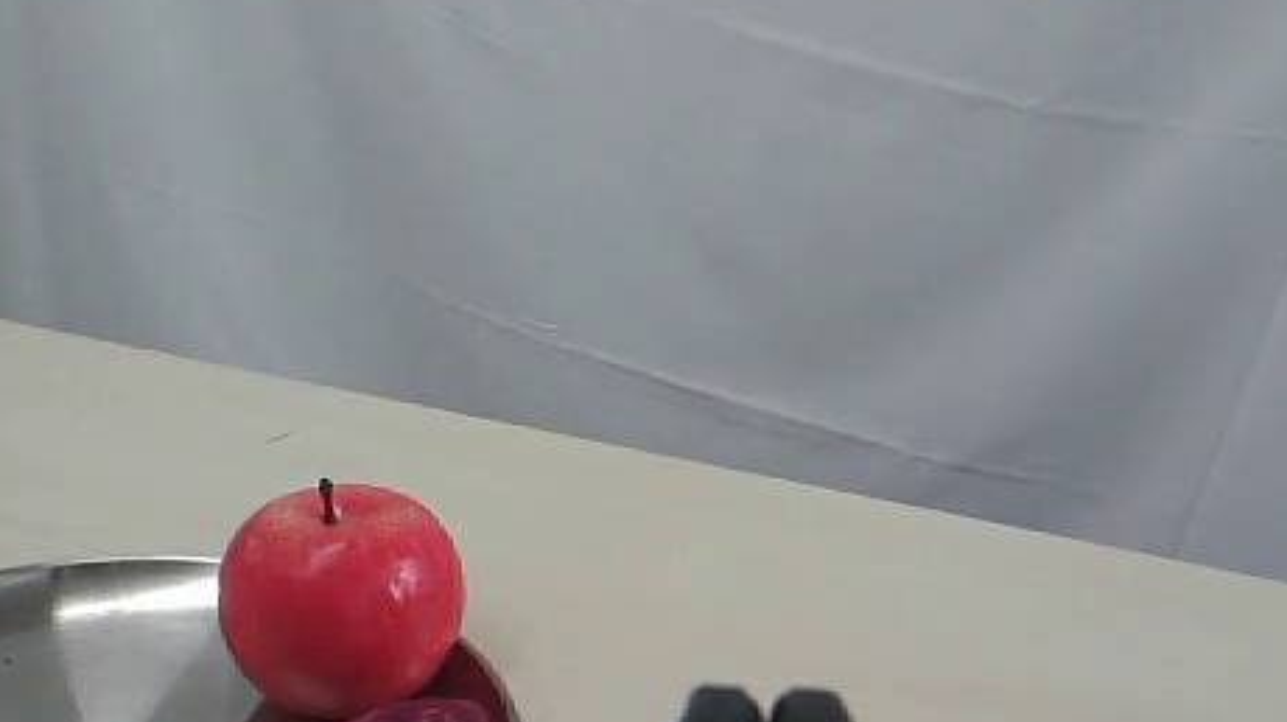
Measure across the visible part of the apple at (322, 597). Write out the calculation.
True size ≈ 8.4 cm
Edges: (219, 597), (468, 597)
Size in the image = 468 - 219 = 249 px
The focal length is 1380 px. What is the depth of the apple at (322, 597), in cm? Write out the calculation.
Distance = focal length · true size / size in the image = 1380 · 8.4 / 249 = 46.6 cm
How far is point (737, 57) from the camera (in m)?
0.984
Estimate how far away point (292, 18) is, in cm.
103.0
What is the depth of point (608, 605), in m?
0.588
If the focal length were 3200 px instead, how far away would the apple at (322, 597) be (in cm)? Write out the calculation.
Distance = focal length · true size / size in the image = 3200 · 8.4 / 249 = 108.0 cm
